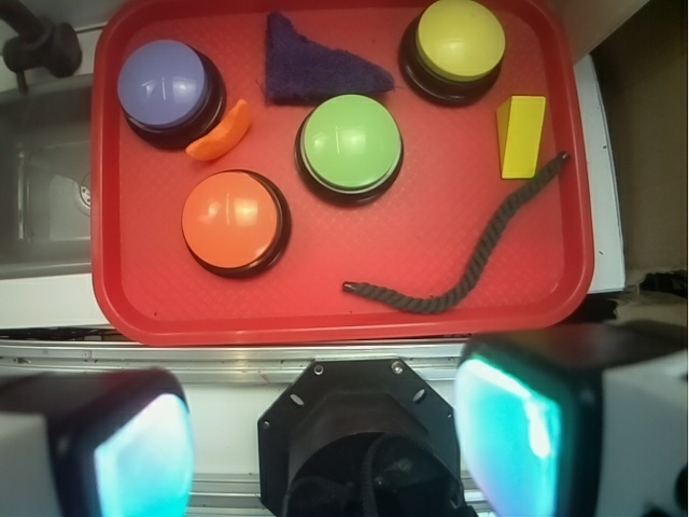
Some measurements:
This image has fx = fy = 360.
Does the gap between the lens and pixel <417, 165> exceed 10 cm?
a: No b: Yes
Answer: b
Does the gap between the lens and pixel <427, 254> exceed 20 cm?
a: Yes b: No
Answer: a
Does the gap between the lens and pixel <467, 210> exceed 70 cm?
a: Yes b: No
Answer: b
